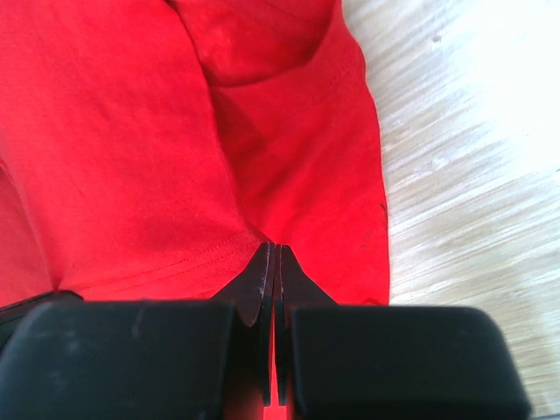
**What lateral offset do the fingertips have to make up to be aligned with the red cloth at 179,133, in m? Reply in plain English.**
Measured sideways from the fingers, the position of the red cloth at 179,133 is 0.054 meters left.

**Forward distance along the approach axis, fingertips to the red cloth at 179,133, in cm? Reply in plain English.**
Only counting the approach direction, the red cloth at 179,133 is forward of the fingertip plane by 7.1 centimeters.

